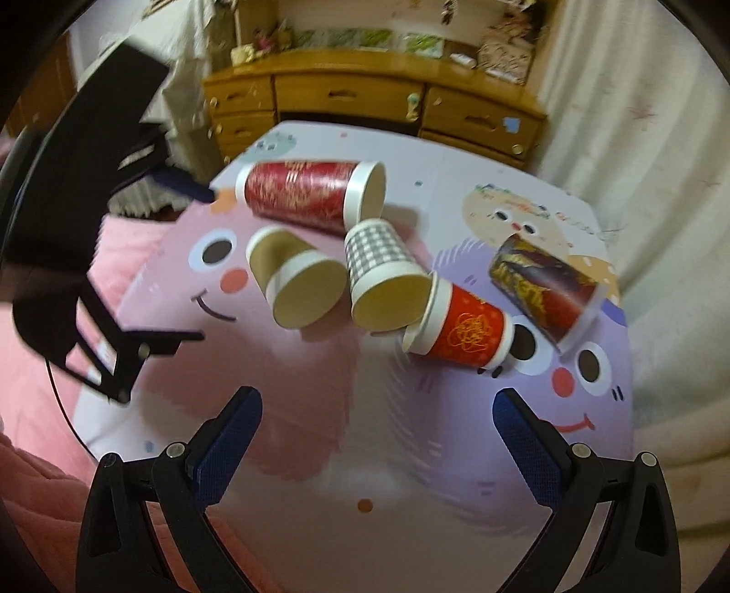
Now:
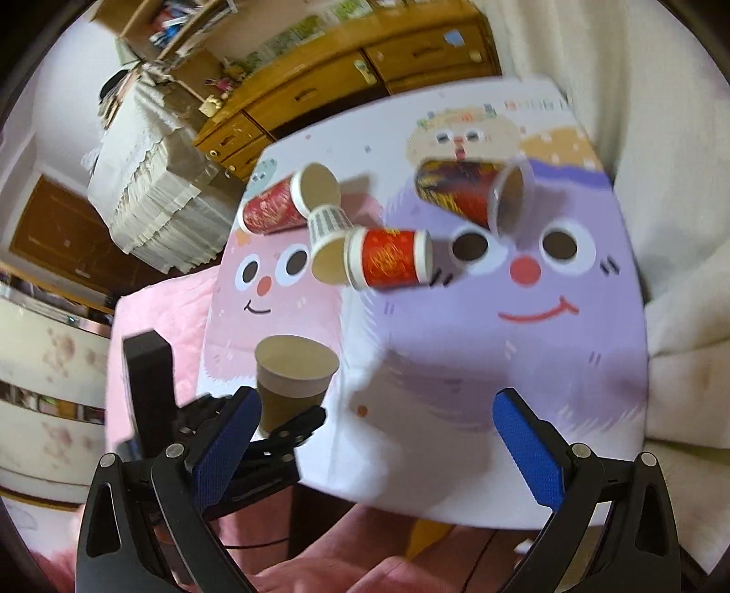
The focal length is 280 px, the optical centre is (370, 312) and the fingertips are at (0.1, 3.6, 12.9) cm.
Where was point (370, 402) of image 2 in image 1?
[379, 497]
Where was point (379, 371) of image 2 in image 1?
[400, 460]
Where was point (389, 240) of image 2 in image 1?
[480, 310]
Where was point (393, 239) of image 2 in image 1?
[483, 310]
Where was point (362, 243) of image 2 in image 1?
[450, 300]
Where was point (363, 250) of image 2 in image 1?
[450, 309]
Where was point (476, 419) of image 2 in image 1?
[498, 523]
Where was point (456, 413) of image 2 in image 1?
[482, 516]
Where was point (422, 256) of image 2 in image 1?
[508, 343]
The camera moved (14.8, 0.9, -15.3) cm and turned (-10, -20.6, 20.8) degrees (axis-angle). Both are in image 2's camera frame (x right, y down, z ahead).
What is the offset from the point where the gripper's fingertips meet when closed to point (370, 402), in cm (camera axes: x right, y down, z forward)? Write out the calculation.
In image 1: (379, 497)
Lens distortion: too large to triangulate
Estimated depth ≈ 31.5 cm
Right of the camera ≈ 0.0 cm
Down from the camera ≈ 10.5 cm
Offset = (right, down, depth) - fingertips = (0.0, 10.5, 31.5) - (0.1, 3.6, 12.9) = (-0.1, 6.9, 18.6) cm
Would closing now pinch that exact spot? no
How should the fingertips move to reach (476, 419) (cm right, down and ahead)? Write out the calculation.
In image 1: (498, 523)
Lens distortion: too large to triangulate
Estimated depth ≈ 26.3 cm
Right of the camera ≈ 11.0 cm
Down from the camera ≈ 11.2 cm
Offset = (right, down, depth) - fingertips = (11.0, 11.2, 26.3) - (0.1, 3.6, 12.9) = (10.9, 7.6, 13.4) cm
Would closing now pinch that exact spot? no
